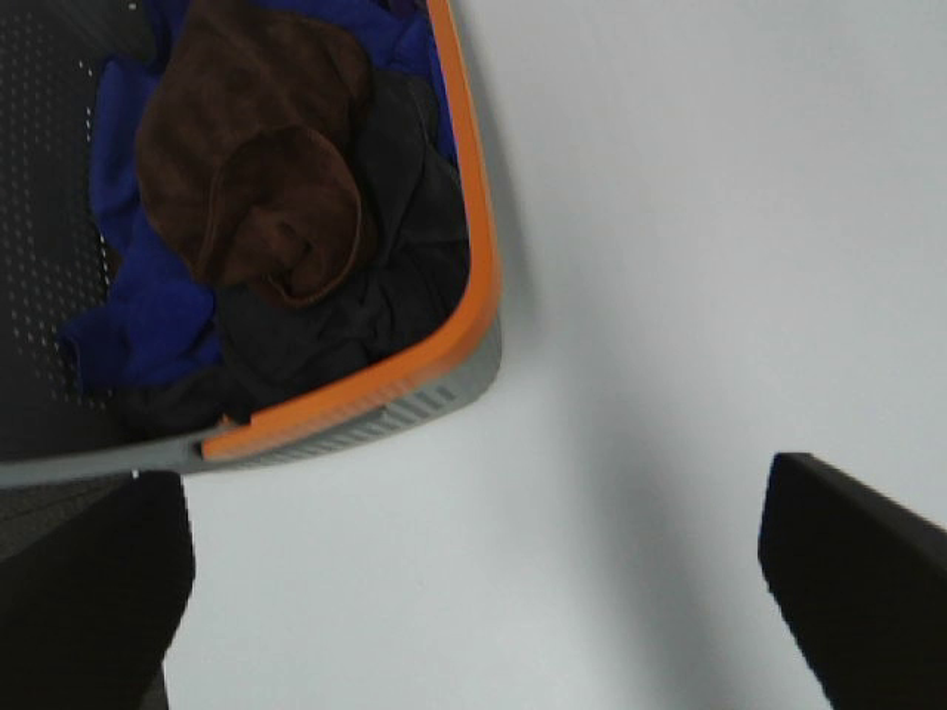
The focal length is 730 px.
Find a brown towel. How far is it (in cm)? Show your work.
Location: (258, 104)
Endpoints: (136, 156), (343, 149)
Span in the image = sqrt((343 - 136)^2 + (156 - 149)^2) = 207 px
Physical span ≈ 13.3 cm
Depth = focal length * physical span / span in the image = 730 * 13.3 / 207 = 46.9 cm
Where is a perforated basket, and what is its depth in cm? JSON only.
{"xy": [61, 435], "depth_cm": 38.9}
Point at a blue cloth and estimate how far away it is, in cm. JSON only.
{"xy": [150, 339], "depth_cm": 44.4}
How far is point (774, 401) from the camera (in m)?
0.458
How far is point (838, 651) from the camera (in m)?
0.101
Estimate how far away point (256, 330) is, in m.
0.434
